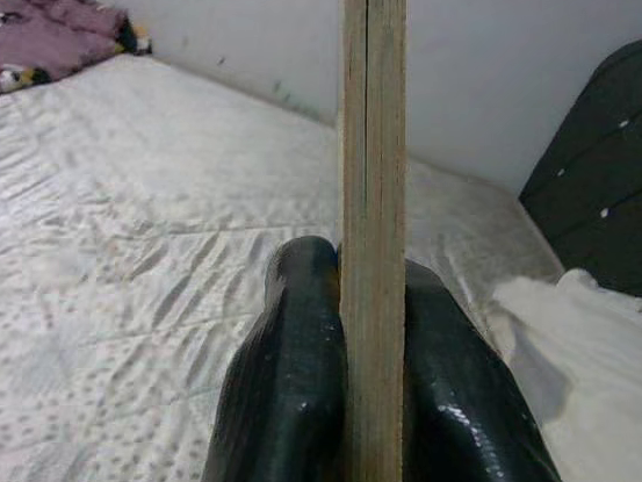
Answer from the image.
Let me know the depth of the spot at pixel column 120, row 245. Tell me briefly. The camera sees the spot at pixel column 120, row 245 at a depth of 26.9 inches.
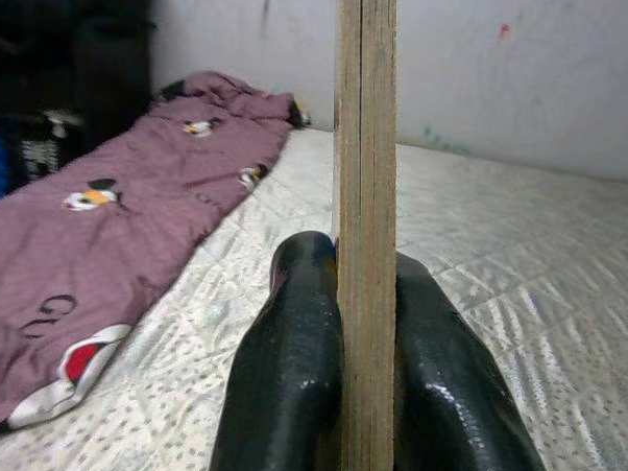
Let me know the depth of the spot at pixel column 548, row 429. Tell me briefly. The camera sees the spot at pixel column 548, row 429 at a depth of 20.4 inches.
